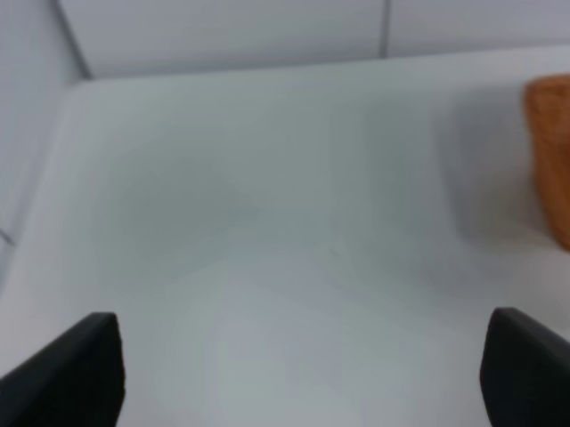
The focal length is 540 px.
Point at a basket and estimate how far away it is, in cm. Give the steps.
Position in the image: (552, 151)
Endpoints: (546, 76), (546, 221)
Size in pixels = 221 - 76 = 145 px
True size: about 14.8 cm
Distance from the camera = focal length * true size / size in pixels = 540 * 14.8 / 145 = 55.1 cm
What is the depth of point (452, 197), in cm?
56.3
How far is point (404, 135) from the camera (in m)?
0.619
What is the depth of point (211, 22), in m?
0.703
